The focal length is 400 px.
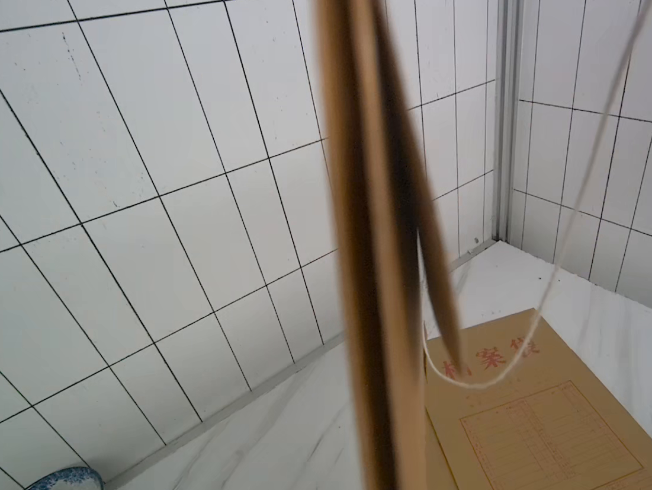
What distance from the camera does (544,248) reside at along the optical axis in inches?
29.78

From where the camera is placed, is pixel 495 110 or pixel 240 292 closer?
pixel 240 292

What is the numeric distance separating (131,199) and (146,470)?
0.317 metres

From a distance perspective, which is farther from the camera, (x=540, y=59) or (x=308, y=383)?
(x=540, y=59)

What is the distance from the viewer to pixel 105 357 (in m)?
0.520

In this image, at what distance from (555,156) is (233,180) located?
0.546 meters

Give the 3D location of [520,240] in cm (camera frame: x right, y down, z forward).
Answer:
(42.4, -1.0, 80.6)

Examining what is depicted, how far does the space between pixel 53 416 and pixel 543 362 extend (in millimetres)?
624

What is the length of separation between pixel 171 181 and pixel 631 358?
0.635m

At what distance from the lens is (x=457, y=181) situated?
721mm

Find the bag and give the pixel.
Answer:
(368, 238)

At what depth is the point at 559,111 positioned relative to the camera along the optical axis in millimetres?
638

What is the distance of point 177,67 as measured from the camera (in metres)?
0.463

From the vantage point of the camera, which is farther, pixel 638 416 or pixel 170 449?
pixel 170 449

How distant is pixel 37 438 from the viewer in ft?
1.677

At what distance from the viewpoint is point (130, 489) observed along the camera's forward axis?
0.515 meters

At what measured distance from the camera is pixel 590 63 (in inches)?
22.51

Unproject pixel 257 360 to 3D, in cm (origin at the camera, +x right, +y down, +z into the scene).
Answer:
(-9.9, 16.8, 62.4)
